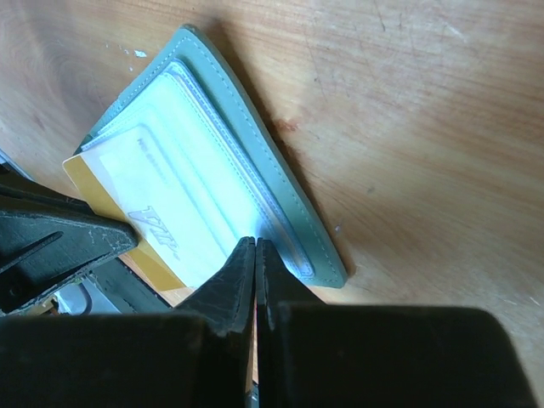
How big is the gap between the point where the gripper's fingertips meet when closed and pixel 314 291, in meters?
0.031

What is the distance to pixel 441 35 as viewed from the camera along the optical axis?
77mm

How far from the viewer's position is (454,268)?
10.3cm

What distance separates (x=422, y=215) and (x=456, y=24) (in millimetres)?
48

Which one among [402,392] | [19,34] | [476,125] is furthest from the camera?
[19,34]

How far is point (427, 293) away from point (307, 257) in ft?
0.141

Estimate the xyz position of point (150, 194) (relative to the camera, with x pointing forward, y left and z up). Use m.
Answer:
(0.163, 0.055, 0.004)

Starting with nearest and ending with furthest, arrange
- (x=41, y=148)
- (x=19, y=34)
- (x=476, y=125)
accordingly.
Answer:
1. (x=476, y=125)
2. (x=19, y=34)
3. (x=41, y=148)

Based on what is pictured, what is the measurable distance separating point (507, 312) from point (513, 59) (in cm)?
6.6

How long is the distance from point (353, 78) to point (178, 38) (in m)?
0.059

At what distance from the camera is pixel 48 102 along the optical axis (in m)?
0.253

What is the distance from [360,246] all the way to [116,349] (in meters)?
0.101

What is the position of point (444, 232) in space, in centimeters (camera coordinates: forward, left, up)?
(10.0, -4.6, -0.8)

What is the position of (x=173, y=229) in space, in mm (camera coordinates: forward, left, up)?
(171, 47, -12)

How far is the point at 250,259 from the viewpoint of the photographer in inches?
4.52

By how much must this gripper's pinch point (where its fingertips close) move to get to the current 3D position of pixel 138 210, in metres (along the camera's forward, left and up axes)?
(0.022, 0.057, 0.014)

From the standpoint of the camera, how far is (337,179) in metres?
0.115

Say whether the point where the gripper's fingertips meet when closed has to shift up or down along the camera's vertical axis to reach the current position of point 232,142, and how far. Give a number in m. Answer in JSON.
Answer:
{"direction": "up", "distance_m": 0.038}

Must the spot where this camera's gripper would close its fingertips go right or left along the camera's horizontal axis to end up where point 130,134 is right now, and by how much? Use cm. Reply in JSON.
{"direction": "left", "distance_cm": 5.2}

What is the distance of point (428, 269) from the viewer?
0.109m

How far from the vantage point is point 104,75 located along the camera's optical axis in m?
0.179

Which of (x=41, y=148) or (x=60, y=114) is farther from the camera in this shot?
(x=41, y=148)

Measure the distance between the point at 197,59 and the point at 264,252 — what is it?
6.6 cm

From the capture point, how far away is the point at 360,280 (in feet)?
0.430

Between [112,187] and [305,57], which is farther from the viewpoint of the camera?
[112,187]

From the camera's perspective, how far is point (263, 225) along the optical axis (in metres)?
0.142

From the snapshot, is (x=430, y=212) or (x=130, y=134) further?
(x=130, y=134)
